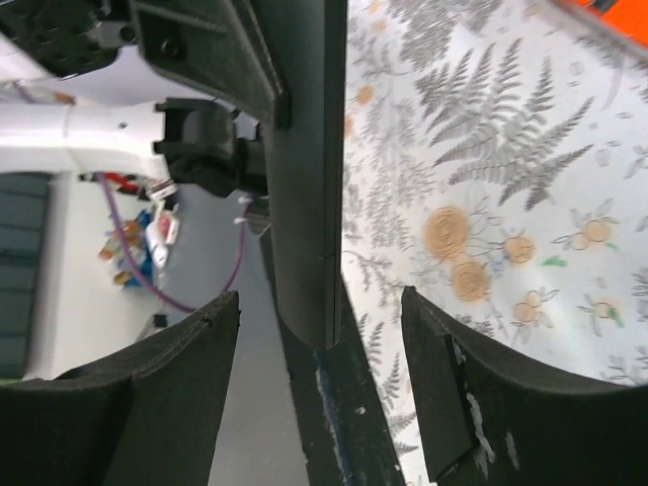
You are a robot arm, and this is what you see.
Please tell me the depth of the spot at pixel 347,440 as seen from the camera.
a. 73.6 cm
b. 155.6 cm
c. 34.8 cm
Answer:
c.
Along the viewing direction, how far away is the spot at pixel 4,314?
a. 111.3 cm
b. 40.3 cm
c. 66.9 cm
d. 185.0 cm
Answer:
d.
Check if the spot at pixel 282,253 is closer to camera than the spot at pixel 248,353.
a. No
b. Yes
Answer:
b.
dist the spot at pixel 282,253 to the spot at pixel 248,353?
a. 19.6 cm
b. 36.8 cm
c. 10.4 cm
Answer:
b.
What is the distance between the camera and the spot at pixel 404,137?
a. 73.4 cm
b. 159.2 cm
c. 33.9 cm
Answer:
c.
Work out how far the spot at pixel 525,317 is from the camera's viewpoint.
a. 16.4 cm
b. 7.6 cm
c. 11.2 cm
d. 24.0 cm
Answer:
d.
